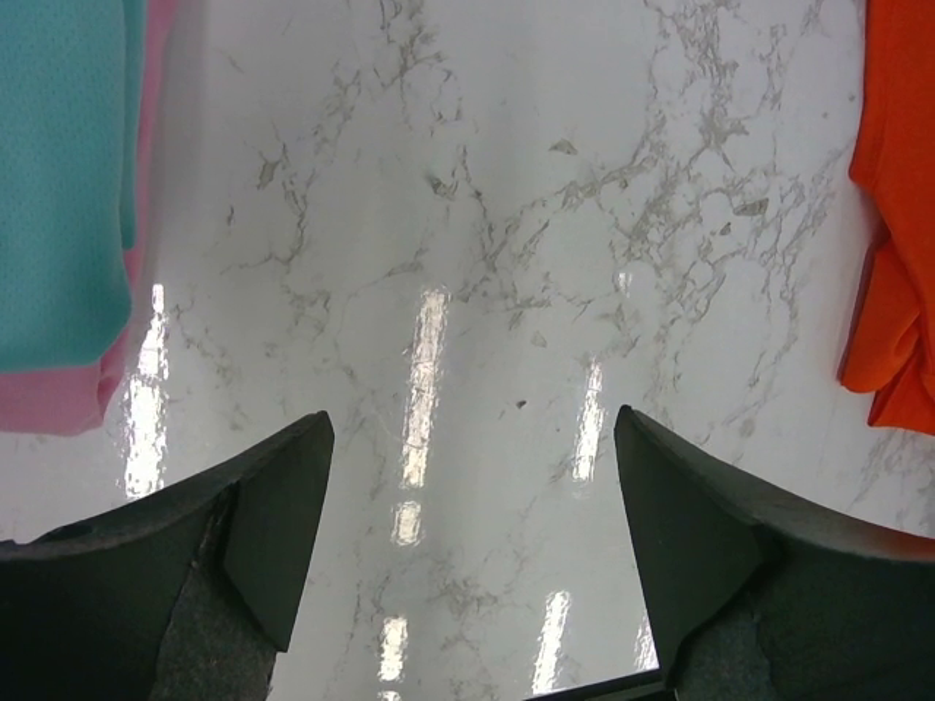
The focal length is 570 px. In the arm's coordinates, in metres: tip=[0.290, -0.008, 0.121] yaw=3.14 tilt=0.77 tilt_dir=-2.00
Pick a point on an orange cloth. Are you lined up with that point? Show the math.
Orange cloth: at (891, 357)
Going straight down, the gripper lands at: (376, 349)
Error right in the picture: about 0.321 m
Error up in the picture: about -0.027 m
Picture right, in the arm's axes = (cos(yaw), sin(yaw)) = (cos(3.14), sin(3.14)) = (-1.000, 0.002)
Picture up, in the arm's axes = (-sin(yaw), cos(yaw)) = (-0.002, -1.000)
Move = error right * picture right + error up * picture up = 0.321 * (-1.000, 0.002) + (-0.027) * (-0.002, -1.000) = (-0.321, 0.028) m
Target = tip + move = (0.290, -0.008) + (-0.321, 0.028) = (-0.031, 0.020) m
Distance to move = sqrt((-0.321)^2 + 0.028^2) = 0.322 m
Lined up (within 0.02 m)? 0.322 >= 0.02, so no
